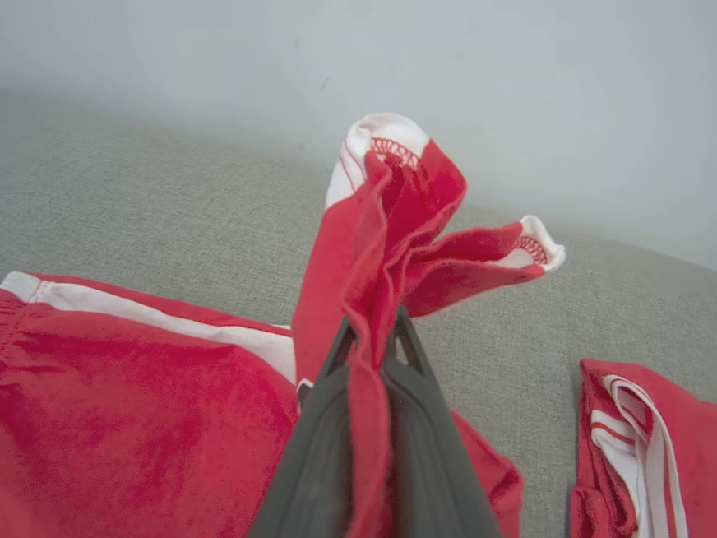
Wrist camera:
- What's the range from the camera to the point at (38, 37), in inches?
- 21.1 inches, roughly.
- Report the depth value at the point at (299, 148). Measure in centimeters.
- The depth is 55.2 centimeters.
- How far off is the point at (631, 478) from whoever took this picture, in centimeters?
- Maybe 18.1 centimeters.
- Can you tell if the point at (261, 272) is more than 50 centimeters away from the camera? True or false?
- False
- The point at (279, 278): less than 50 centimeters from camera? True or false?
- True
